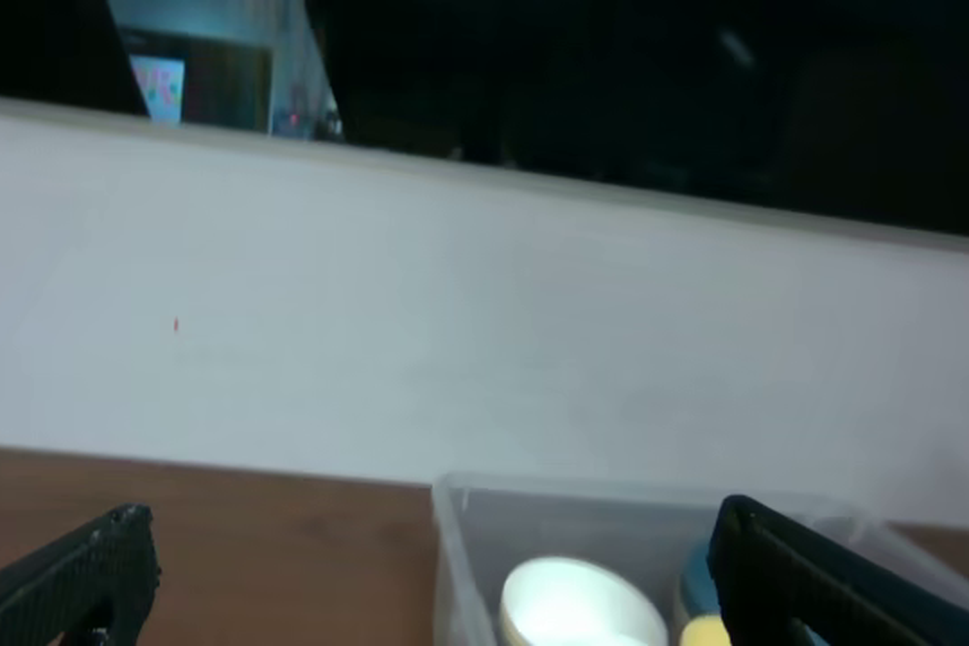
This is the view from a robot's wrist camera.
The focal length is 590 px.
Query: What's the camera depth reading for the white bowl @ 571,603?
Result: around 18.0 inches
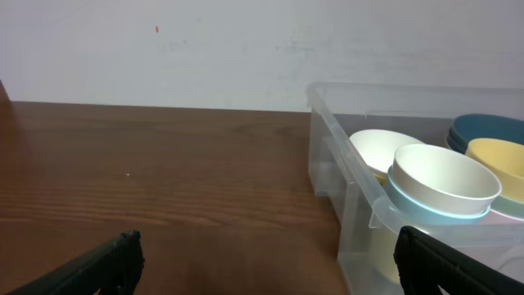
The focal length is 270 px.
Query: What's the camera depth reading for the white bowl @ 439,176?
Result: around 9.2 inches
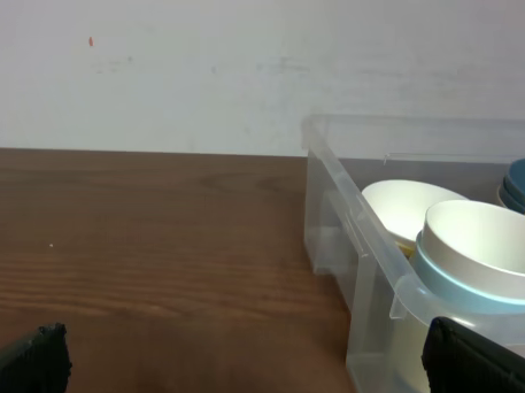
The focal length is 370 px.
Query: What's the camera depth reading for the container @ 447,153?
Result: around 15.8 inches
